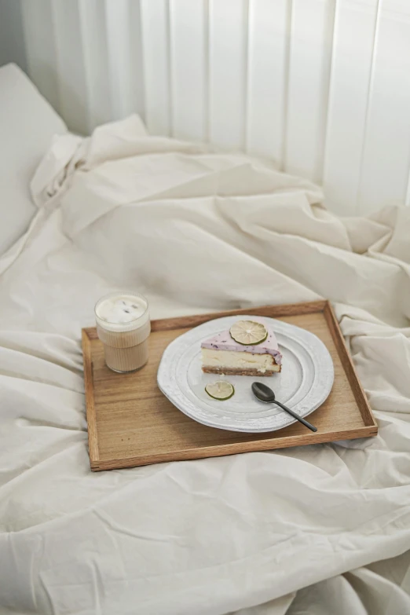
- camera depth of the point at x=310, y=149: 2.00 m.
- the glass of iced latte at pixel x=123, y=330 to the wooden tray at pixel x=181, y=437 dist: 0.18 m.
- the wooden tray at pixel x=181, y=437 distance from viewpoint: 1.55 m.
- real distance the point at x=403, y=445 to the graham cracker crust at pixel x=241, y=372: 0.27 m.
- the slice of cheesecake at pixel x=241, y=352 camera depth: 1.62 m.
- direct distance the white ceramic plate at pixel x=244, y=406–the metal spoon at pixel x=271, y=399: 0.04 m.
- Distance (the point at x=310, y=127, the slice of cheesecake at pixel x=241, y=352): 0.54 m.
